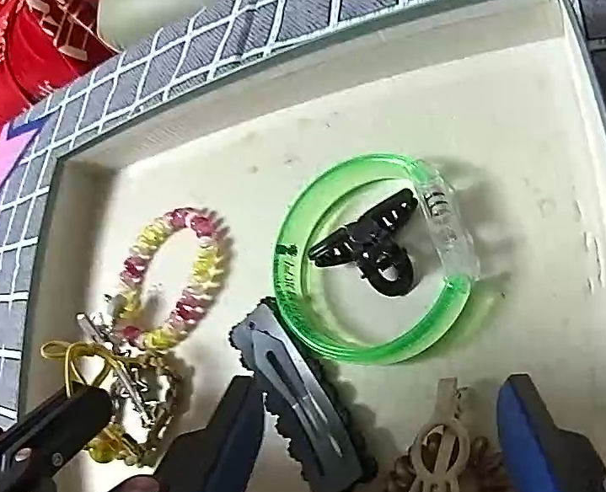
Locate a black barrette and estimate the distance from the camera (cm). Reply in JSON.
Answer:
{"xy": [303, 415], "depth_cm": 17.9}

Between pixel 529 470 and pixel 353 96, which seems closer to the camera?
pixel 529 470

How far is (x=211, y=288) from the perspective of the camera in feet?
0.756

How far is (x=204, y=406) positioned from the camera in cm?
21.4

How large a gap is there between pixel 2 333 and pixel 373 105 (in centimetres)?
32.5

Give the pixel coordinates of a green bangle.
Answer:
(376,263)

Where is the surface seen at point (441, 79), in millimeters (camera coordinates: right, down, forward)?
(55, -69, 201)

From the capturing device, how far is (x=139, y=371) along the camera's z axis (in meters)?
0.233

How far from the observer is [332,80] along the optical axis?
222 millimetres

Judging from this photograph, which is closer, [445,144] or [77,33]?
[445,144]

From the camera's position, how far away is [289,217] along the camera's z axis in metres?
0.200

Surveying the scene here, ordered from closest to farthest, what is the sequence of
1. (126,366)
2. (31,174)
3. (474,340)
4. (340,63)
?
(474,340) < (340,63) < (126,366) < (31,174)

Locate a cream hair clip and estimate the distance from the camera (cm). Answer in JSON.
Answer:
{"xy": [435, 482], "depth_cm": 13.8}

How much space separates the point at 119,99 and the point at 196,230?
0.554ft

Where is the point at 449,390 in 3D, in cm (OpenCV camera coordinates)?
(4.6, 4.6, 15.5)

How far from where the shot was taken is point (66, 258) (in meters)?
0.293

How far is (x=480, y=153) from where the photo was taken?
18.1 cm

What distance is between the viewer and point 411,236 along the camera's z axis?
7.21 inches

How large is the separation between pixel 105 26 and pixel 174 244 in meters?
0.503

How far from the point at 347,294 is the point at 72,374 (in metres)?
0.128
